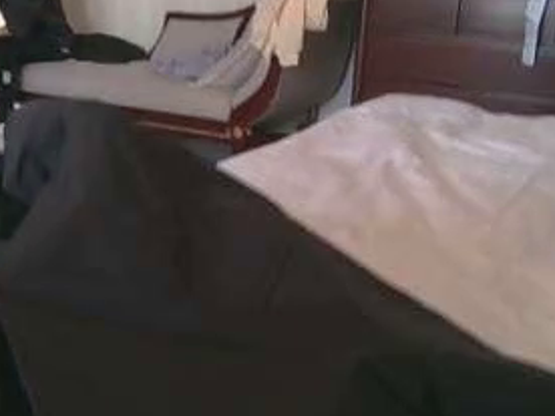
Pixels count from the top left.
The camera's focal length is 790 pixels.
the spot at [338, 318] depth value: 0.3 meters
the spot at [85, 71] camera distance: 3.8 meters
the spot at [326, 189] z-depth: 1.0 meters
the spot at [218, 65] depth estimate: 3.5 meters
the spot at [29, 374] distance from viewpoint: 0.3 meters
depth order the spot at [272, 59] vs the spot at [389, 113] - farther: The spot at [272, 59]
